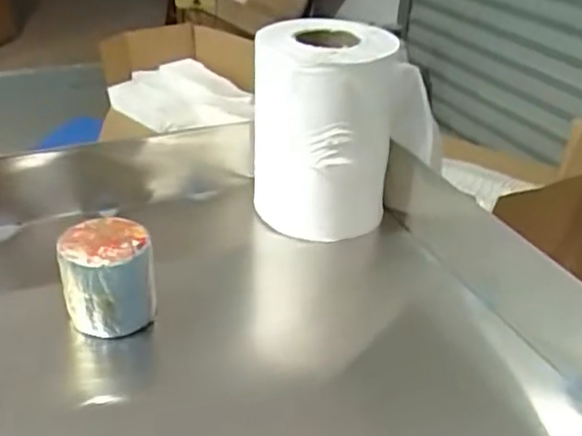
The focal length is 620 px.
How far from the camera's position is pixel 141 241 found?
602 millimetres

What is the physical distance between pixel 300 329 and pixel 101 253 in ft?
1.34

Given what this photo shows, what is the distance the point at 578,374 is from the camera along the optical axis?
590 millimetres

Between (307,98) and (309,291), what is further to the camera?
(309,291)

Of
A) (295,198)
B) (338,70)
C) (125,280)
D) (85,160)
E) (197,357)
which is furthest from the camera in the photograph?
(197,357)

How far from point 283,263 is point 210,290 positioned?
0.16 m

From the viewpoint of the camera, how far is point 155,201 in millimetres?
843

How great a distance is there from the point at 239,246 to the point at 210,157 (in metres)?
0.14

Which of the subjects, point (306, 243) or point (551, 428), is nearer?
point (551, 428)

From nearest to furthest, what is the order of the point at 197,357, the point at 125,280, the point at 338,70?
the point at 125,280
the point at 338,70
the point at 197,357

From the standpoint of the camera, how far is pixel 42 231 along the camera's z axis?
81.1 centimetres

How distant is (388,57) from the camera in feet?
2.27

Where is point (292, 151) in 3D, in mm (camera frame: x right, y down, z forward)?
(1, -79, 742)

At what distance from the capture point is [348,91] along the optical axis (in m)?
0.68

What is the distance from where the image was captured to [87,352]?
0.63 metres

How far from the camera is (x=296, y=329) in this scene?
918 millimetres

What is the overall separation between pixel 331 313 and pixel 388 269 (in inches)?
4.66

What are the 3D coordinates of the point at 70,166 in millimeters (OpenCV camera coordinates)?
(-303, -71, 856)

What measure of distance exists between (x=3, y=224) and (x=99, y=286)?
25.6cm

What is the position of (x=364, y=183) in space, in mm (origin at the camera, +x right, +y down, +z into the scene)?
(89, -42, 755)

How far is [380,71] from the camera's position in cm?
68.2

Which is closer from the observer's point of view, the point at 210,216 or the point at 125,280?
the point at 125,280

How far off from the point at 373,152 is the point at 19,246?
0.49m
